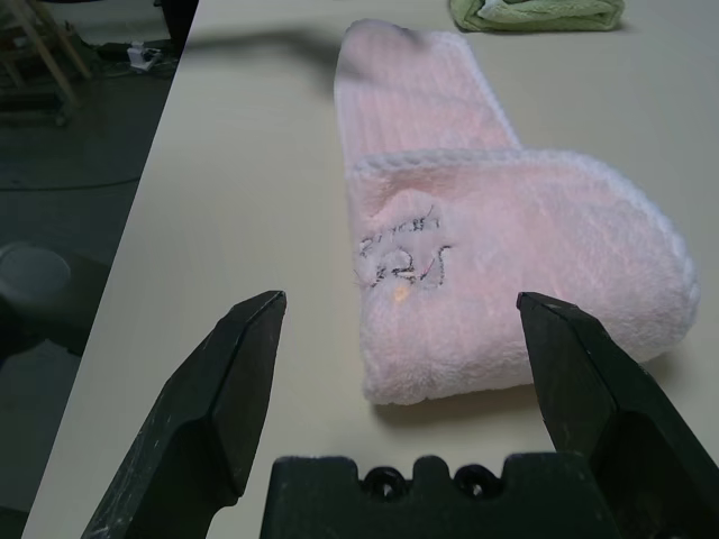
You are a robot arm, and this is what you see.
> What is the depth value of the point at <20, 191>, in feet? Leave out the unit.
5.1
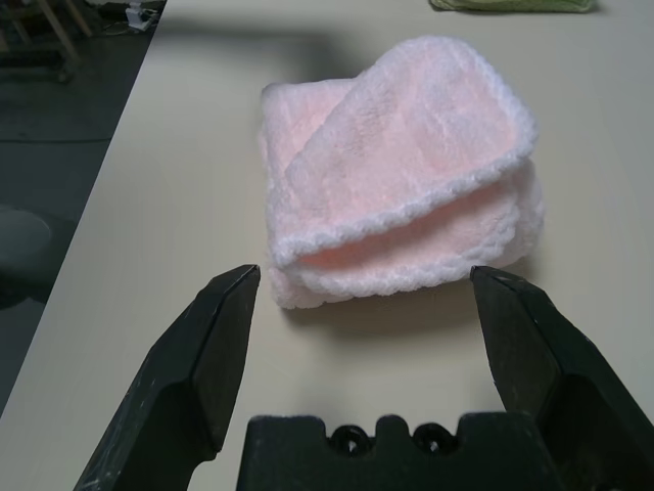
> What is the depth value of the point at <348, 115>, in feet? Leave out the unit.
0.6
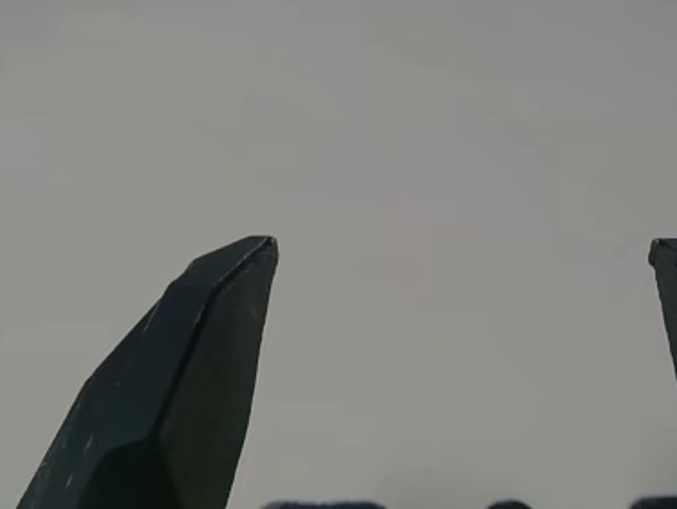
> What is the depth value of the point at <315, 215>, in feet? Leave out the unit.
1.0
